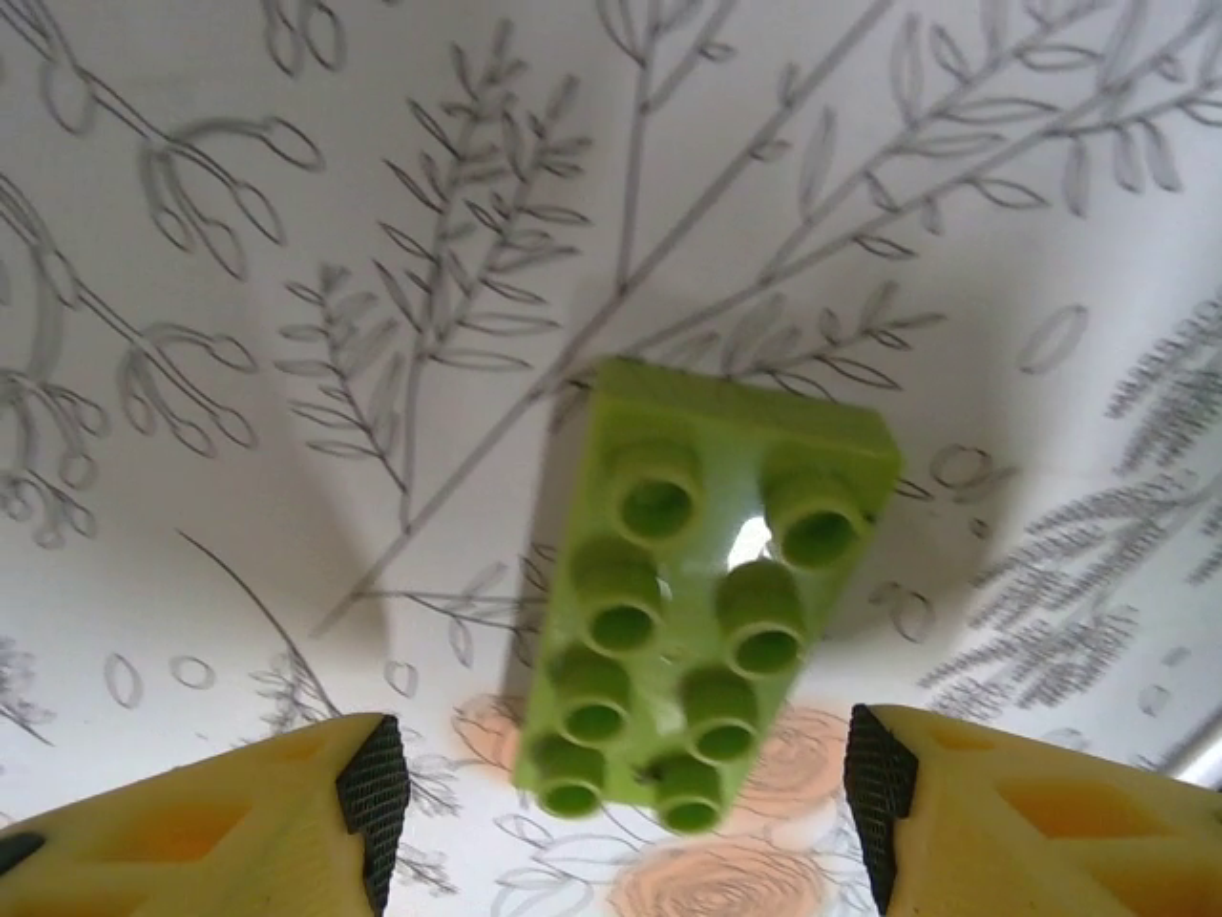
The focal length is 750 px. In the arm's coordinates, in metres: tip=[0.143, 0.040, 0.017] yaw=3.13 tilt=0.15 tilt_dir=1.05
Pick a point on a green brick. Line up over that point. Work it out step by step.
Green brick: at (676, 635)
Going straight down, the gripper lands at: (626, 742)
Error right in the picture: about 0.006 m
Error up in the picture: about 0.014 m
Picture right, in the arm's axes = (cos(yaw), sin(yaw)) = (cos(3.13), sin(3.13)) = (-1.000, 0.012)
Picture up, in the arm's axes = (-sin(yaw), cos(yaw)) = (-0.012, -1.000)
Move = error right * picture right + error up * picture up = 0.006 * (-1.000, 0.012) + 0.014 * (-0.012, -1.000) = (-0.006, -0.014) m
Target = tip + move = (0.143, 0.040) + (-0.006, -0.014) = (0.137, 0.026) m
Length of the move = sqrt((-0.006)^2 + (-0.014)^2) = 0.015 m
Lined up before moving (within 0.02 m)? 0.015 < 0.02, so yes
